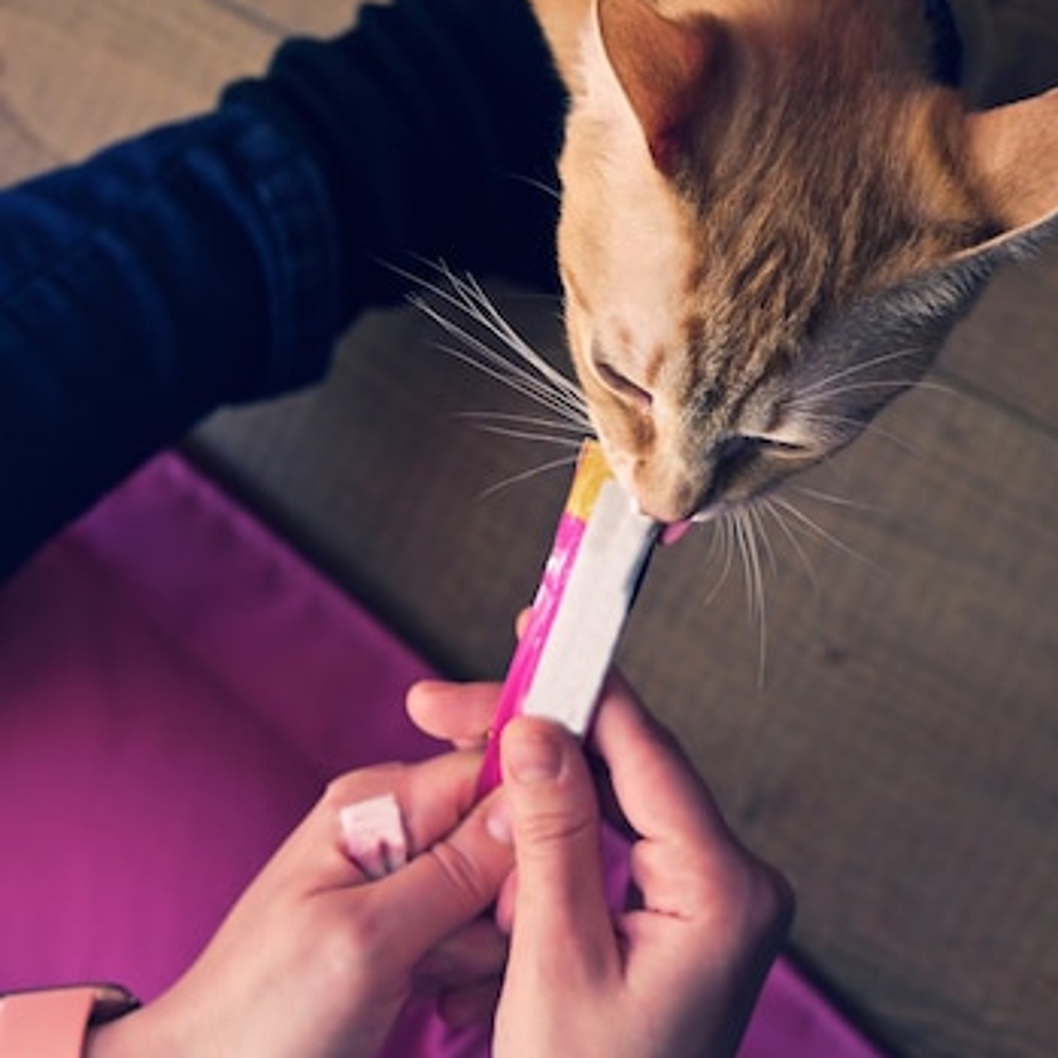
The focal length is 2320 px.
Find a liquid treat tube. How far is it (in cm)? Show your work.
Location: (577, 607)
Edges: (486, 792), (616, 480)
Size in pixels = √((616 − 486)² + (792 − 480)²) = 338 px
Real size ≈ 8.0 cm
Distance from the camera = focal length × real size / size in pixels = 2320 × 8.0 / 338 = 54.9 cm
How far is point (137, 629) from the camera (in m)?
0.674
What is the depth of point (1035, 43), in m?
0.672
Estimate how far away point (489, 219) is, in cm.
66.0
